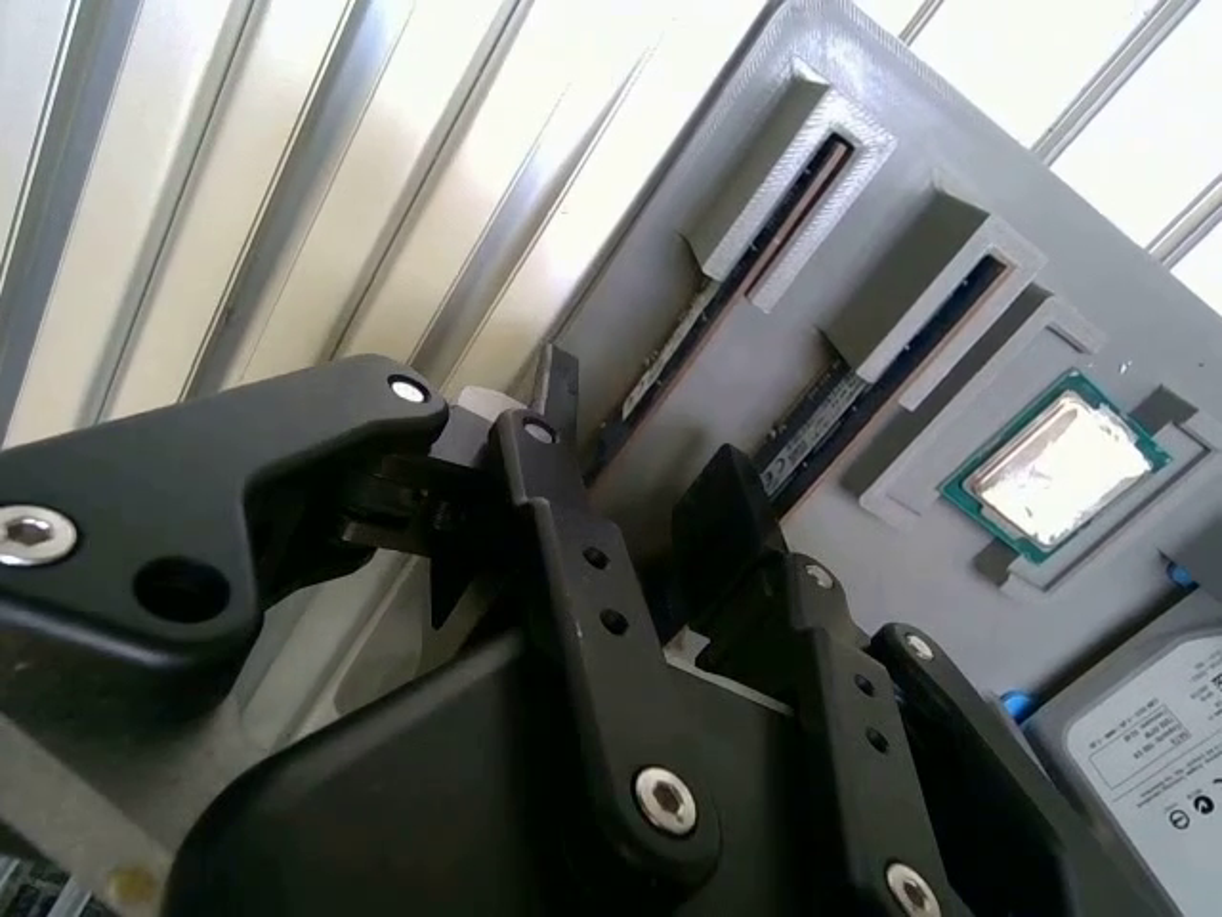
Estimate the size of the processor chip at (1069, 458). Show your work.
Real span ~ 3.6 cm
Edges: (989, 528), (1122, 414)
Span in pixels = sqrt((1122 - 989)**2 + (528 - 414)**2) = 175 px
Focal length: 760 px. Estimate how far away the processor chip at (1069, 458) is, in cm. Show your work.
Depth = focal length * real span / span in pixels = 760 * 3.6 / 175 = 15.6 cm
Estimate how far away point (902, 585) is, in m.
0.20
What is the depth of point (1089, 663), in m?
0.21
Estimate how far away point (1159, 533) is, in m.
0.19
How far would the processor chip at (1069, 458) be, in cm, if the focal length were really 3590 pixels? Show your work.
Depth = focal length * real span / span in pixels = 3590 * 3.6 / 175 = 73.9 cm
